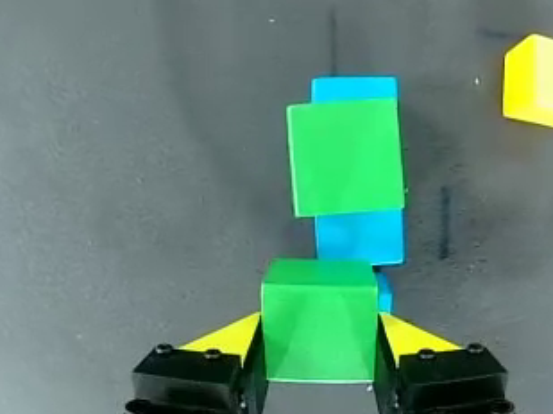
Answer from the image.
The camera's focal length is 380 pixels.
If the yellow cube at <546, 72> and the green cube at <344, 144> were swept leftward together in the camera's view, which of the yellow cube at <546, 72> or the green cube at <344, 144> would be at the back, liable to be bumped from behind? -> the yellow cube
If the yellow cube at <546, 72> should be pushed toward the green cube at <344, 144>, do the fingers go on its left or right side in the camera image? -> right
